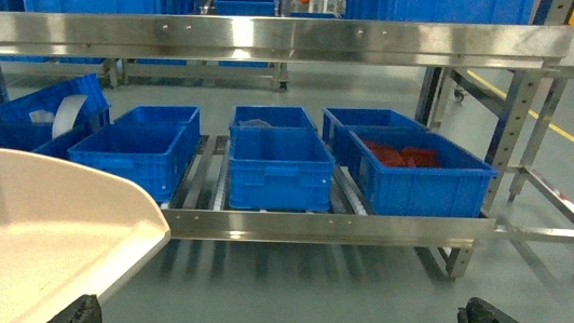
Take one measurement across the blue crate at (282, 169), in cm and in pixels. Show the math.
Actual size: about 30.5 cm
Endpoints: (229, 168), (332, 170)
Apparent size = sqrt((332 - 229)^2 + (170 - 168)^2) = 103 px
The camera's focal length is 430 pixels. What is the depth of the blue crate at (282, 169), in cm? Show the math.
Distance = focal length * actual size / apparent size = 430 * 30.5 / 103 = 127.3 cm
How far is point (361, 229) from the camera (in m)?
1.307
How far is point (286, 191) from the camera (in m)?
1.321
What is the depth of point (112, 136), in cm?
170.0
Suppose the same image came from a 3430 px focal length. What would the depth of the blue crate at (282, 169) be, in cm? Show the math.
Distance = focal length * actual size / apparent size = 3430 * 30.5 / 103 = 1015.7 cm
